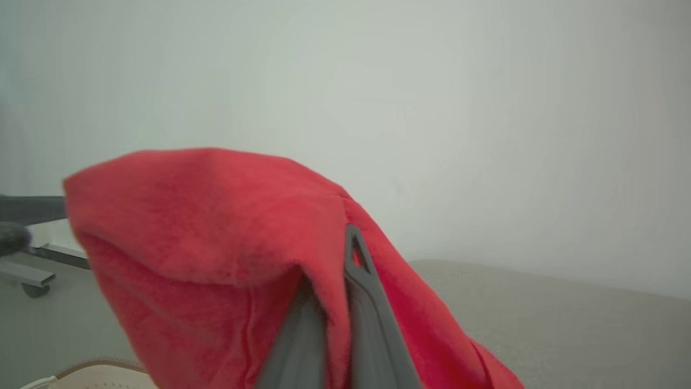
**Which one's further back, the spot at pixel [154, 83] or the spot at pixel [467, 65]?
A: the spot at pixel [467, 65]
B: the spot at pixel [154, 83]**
B

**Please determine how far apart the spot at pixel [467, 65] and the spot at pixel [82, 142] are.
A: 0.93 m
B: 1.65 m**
A

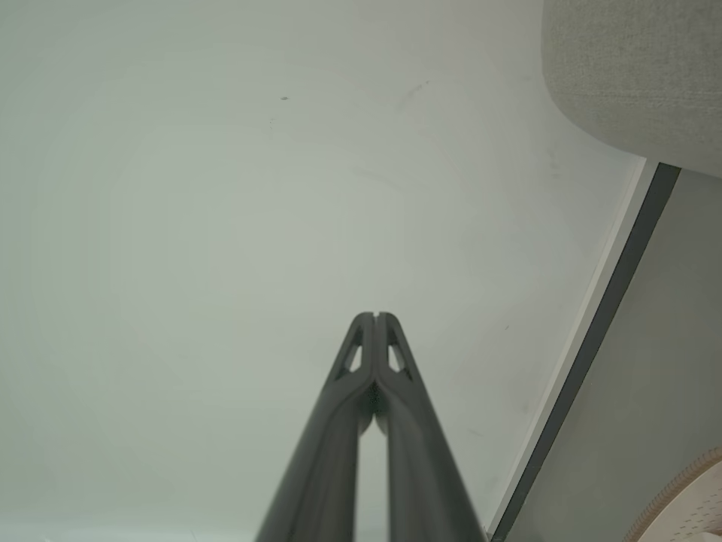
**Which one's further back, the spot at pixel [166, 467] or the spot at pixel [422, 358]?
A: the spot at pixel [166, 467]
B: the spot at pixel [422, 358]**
A

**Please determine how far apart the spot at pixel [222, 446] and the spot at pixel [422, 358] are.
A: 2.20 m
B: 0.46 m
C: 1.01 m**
B

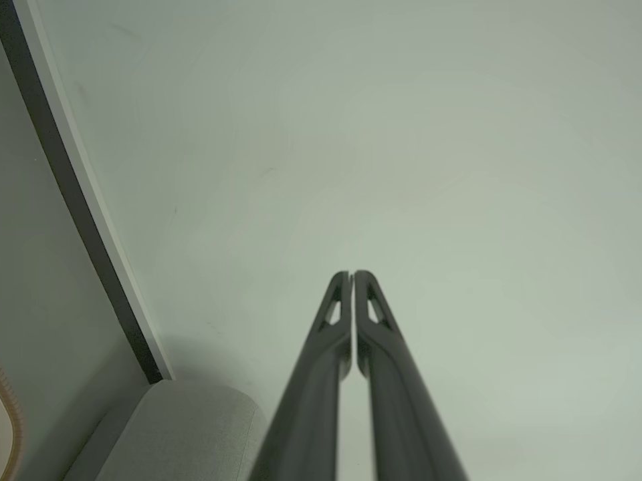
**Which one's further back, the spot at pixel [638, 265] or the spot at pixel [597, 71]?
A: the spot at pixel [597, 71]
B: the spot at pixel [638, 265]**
B

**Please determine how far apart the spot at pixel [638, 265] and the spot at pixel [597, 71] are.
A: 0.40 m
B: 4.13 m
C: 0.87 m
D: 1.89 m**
A

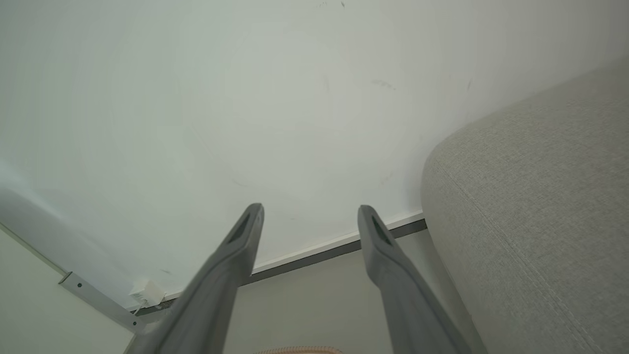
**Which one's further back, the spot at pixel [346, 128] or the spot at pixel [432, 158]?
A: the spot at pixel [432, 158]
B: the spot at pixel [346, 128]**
B

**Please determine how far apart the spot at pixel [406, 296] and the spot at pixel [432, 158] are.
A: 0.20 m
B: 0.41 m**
B

